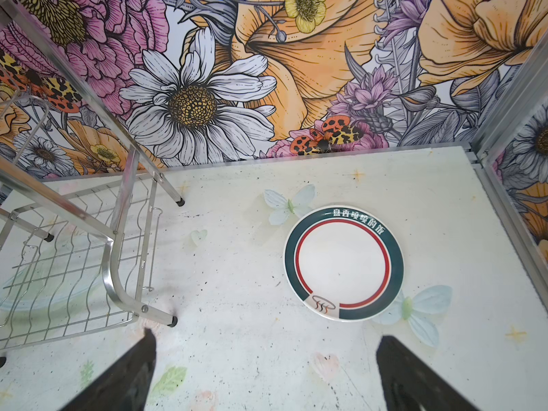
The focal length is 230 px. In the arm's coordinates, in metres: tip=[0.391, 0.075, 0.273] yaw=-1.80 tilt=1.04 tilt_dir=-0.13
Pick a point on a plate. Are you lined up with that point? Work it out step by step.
Plate: pixel (343, 251)
Where the gripper would land, going straight down: (299, 367)
Gap right in the image ≈ 0.084 m
Gap up in the image ≈ 0.150 m
Image right, in the arm's axes = (cos(yaw), sin(yaw)) = (cos(-1.80), sin(-1.80)) = (-0.227, -0.974)
Image up, in the arm's axes = (-sin(yaw), cos(yaw)) = (0.974, -0.227)
Move = gap right · image right + gap up · image up = 0.084 · (-0.227, -0.974) + 0.150 · (0.974, -0.227) = (0.127, -0.116) m
Goal = tip + move = (0.391, 0.075) + (0.127, -0.116) = (0.518, -0.041) m
Length of the move = √(0.127² + (-0.116)²) = 0.172 m
Lined up (within 0.02 m)? 0.172 ≥ 0.02, so no
